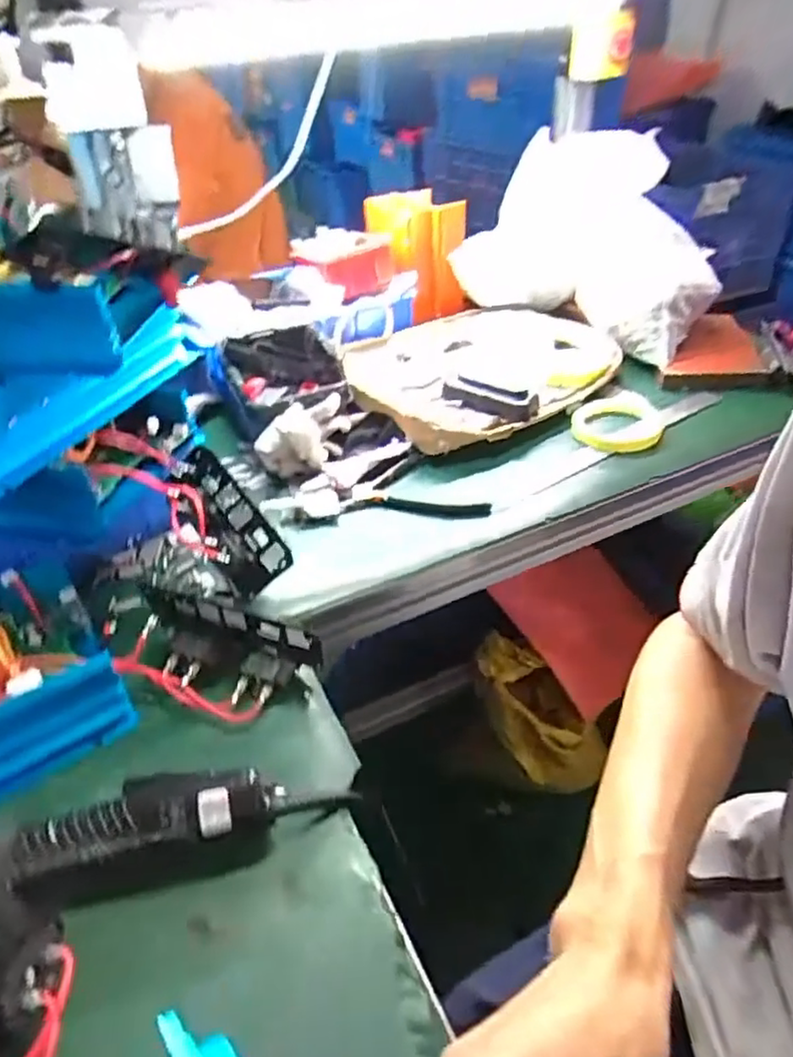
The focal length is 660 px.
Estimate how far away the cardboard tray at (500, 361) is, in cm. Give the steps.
Edges: (362, 408), (610, 338)
Real size ≈ 31.8 cm
Size in the image = √((610 − 362)² + (408 − 338)²) = 258 px
Distance = focal length × real size ÷ size in the image = 660 × 31.8 ÷ 258 = 81.3 cm
